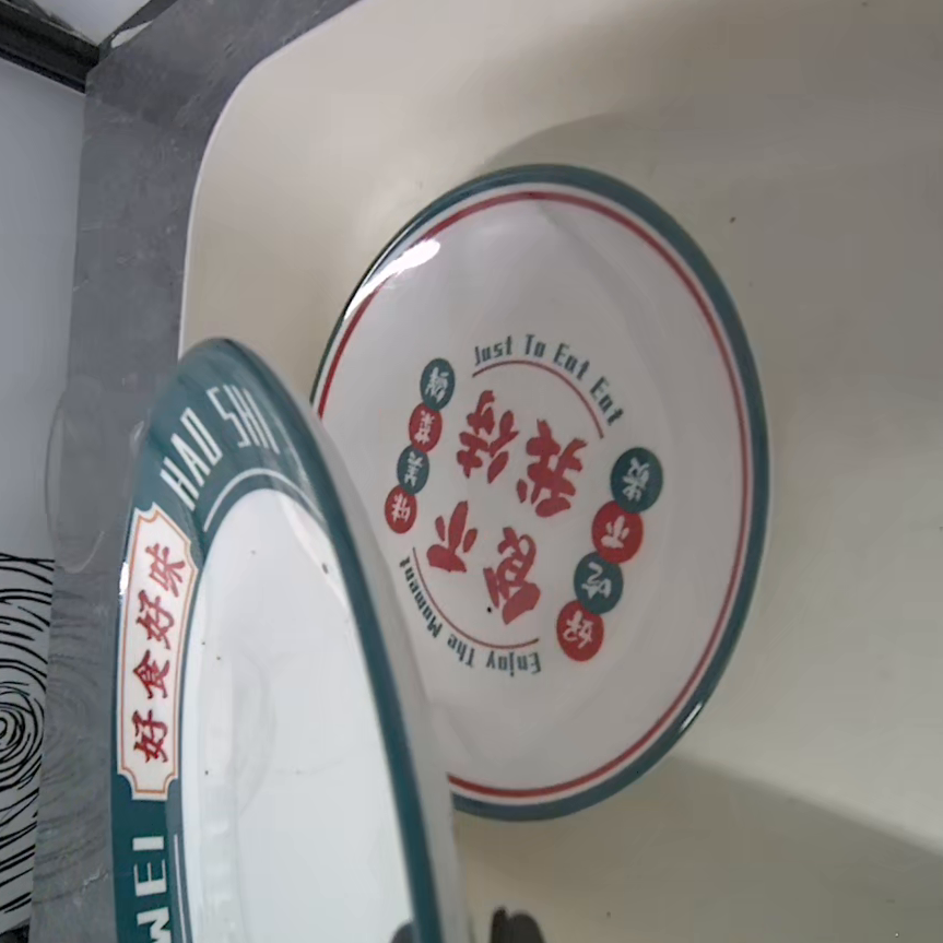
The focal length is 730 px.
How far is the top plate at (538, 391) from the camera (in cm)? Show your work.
Actual size: about 18.9 cm
Edges: (462, 186), (666, 751)
Apparent size = sqrt((666 - 462)^2 + (751 - 186)^2) = 601 px
Distance = focal length * actual size / apparent size = 730 * 18.9 / 601 = 23.0 cm
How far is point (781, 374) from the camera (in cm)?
20.0
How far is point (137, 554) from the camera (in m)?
0.211
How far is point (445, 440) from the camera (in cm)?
28.2
